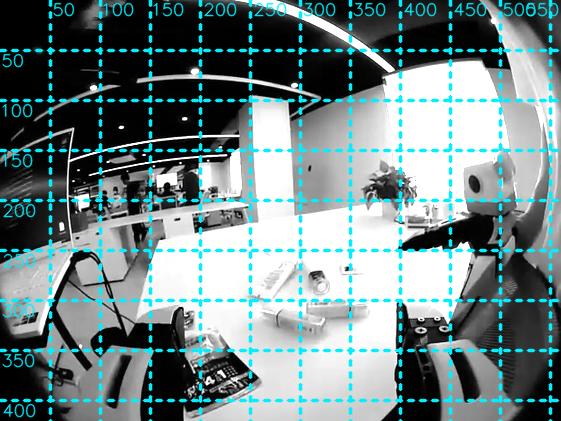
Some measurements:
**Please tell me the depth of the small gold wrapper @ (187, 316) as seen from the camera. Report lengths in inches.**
It's about 12.7 inches away.

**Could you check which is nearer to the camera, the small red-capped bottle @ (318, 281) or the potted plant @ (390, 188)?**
Closer: the small red-capped bottle

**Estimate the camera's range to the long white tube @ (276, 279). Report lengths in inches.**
The camera is 17.5 inches from the long white tube @ (276, 279).

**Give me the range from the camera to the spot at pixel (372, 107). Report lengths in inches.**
94.3 inches, roughly.

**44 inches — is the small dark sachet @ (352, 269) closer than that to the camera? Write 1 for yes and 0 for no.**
1

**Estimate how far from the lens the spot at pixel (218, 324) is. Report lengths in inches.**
About 12.0 inches from the camera.

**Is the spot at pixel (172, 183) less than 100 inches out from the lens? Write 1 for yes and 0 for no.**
0

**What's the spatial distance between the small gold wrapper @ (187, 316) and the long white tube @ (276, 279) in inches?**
About 9.0 inches apart.

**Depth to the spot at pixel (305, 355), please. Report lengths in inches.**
Looks like 8.8 inches.

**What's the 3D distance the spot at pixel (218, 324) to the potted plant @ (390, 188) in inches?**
Best guess: 45.6 inches.

